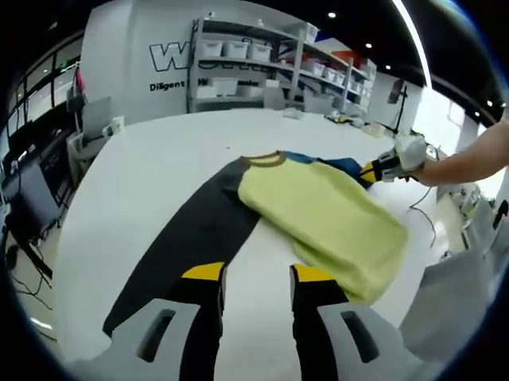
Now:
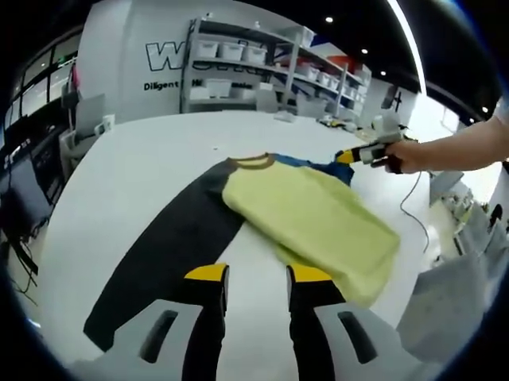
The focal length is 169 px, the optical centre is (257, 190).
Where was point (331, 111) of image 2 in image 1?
[338, 107]
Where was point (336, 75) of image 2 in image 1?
[341, 70]
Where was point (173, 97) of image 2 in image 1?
[180, 96]
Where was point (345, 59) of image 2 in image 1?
[350, 54]
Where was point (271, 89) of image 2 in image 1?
[278, 86]
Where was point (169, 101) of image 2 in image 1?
[176, 101]
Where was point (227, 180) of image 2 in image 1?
[241, 178]
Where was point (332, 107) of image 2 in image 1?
[338, 102]
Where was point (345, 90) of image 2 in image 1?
[351, 85]
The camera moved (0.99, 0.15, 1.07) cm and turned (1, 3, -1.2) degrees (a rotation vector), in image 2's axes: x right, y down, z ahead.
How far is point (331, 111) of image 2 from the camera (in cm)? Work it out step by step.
Match in image 1: (338, 107)
Lens distortion: too large to triangulate
Depth by eye ≈ 321.5 cm
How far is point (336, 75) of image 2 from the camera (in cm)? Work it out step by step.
Match in image 1: (341, 70)
Lens distortion: too large to triangulate
Depth by eye ≈ 311.9 cm
